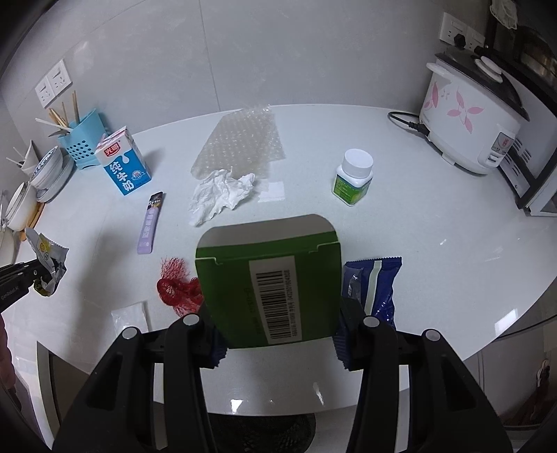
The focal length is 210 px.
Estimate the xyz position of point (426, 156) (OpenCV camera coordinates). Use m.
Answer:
(0.288, -0.142, 0.349)

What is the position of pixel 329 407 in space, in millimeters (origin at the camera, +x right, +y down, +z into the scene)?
(46, 183, 157)

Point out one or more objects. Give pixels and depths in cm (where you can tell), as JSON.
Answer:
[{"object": "green carton", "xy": [274, 278], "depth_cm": 6.8}, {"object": "small green bottle", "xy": [353, 176], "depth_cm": 24.5}, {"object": "clear plastic scrap", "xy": [131, 315]}, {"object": "rice cooker", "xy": [477, 111]}, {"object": "blue wrapper", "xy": [374, 285], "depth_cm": 19.2}]

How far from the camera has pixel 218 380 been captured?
17.5 cm

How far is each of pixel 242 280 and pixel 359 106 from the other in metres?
0.531

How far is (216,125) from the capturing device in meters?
0.411

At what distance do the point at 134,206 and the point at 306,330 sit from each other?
1.163 ft

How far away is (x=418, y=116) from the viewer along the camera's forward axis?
439 mm

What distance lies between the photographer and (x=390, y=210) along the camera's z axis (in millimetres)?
281

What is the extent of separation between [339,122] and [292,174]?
0.191 meters

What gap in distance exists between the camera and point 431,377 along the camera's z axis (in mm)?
42

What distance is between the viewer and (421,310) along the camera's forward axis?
0.672 feet

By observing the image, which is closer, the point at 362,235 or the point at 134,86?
the point at 362,235

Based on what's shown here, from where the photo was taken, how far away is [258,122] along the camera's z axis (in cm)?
36.4

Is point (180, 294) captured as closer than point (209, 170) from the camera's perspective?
Yes

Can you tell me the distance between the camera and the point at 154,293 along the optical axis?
0.737 feet

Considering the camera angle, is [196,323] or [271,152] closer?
[196,323]

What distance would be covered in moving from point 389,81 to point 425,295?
467mm
